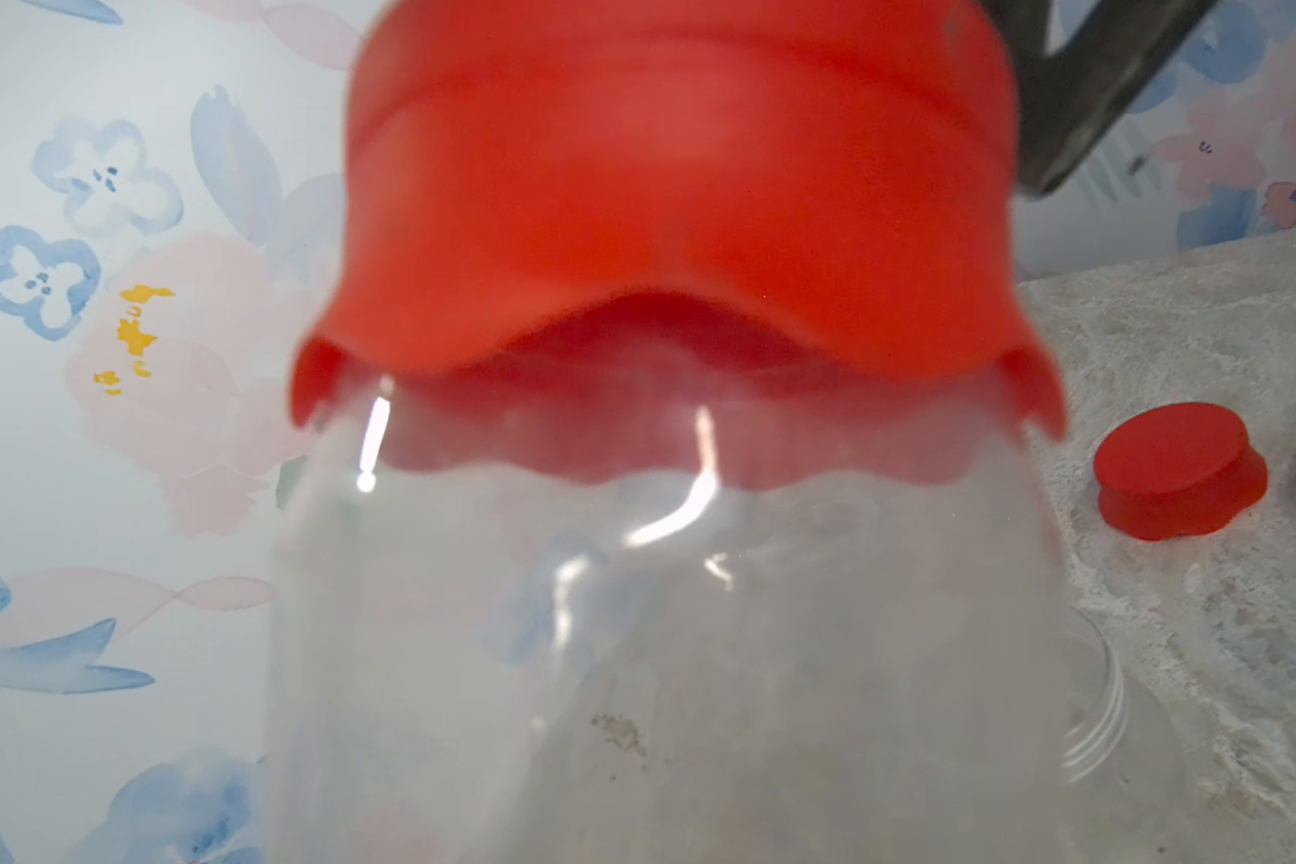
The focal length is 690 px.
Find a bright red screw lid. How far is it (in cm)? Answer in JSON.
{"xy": [1180, 471], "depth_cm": 34.0}
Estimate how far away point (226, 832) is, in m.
0.504
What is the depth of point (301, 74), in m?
0.475
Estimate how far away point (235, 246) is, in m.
0.468
